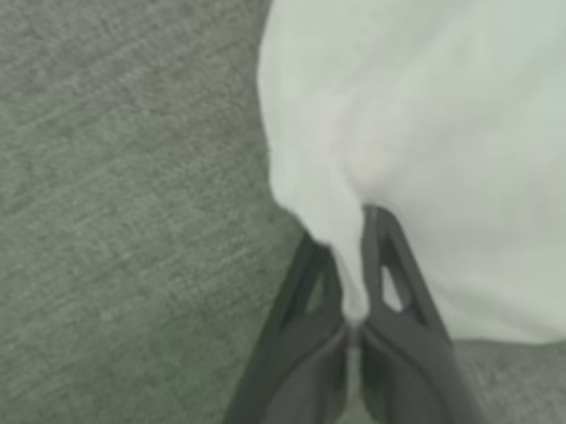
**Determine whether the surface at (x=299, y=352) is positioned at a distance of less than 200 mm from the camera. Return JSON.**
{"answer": true}

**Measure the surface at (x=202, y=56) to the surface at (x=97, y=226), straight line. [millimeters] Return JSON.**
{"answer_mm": 29}

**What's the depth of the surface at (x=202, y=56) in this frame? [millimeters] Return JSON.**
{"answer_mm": 91}

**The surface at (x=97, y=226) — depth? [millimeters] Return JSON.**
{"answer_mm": 96}

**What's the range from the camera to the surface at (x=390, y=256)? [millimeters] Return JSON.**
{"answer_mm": 91}

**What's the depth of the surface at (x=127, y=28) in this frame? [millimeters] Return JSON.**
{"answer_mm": 90}

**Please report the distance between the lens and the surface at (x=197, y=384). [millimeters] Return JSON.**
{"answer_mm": 102}

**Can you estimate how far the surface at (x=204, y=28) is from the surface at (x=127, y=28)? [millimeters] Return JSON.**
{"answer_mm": 10}

